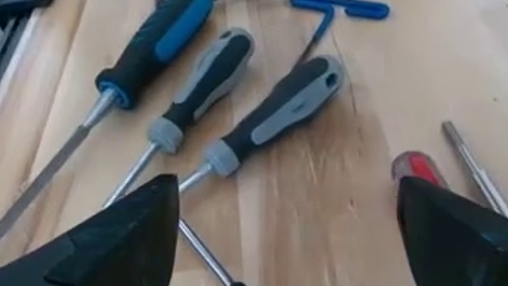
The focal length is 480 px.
quick check: the blue-handled screwdriver at column 166, row 33 to the left of gripper? Return a boolean.

true

Does the gripper lie to the left of the black-handled screwdriver at column 219, row 68? Return a boolean.

false

